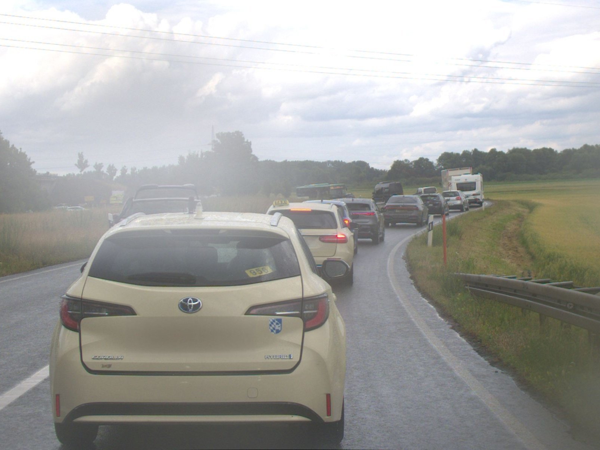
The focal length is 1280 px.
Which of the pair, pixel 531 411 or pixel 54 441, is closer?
pixel 54 441

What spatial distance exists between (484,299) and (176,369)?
12146mm

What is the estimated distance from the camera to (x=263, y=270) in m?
7.71

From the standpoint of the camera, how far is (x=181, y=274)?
8.53 m

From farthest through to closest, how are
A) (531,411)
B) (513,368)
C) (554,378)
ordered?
1. (513,368)
2. (554,378)
3. (531,411)

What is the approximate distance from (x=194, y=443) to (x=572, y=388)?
3503mm

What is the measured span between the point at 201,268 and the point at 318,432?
1.31 m

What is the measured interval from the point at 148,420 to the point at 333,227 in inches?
601

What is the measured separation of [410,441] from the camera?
323 inches

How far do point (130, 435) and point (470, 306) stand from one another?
1039cm

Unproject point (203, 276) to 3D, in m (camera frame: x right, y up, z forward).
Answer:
(-0.56, -0.30, 7.46)

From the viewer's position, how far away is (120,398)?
6798 mm

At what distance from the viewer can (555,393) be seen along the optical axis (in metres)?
9.80

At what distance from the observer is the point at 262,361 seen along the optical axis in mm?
6830

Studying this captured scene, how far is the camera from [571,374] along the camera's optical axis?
1002 centimetres

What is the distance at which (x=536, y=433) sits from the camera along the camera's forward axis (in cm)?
848

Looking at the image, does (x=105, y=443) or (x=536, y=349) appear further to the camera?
(x=536, y=349)

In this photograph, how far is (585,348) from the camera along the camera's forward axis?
11.3 m

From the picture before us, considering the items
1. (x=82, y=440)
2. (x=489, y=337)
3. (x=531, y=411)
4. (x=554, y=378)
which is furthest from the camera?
(x=489, y=337)

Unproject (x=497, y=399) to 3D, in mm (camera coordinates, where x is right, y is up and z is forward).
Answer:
(1531, -1341, 9991)

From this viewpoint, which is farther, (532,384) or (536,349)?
(536,349)

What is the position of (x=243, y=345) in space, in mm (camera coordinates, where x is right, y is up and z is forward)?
(-303, -638, 6872)

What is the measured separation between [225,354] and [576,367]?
5.03 meters
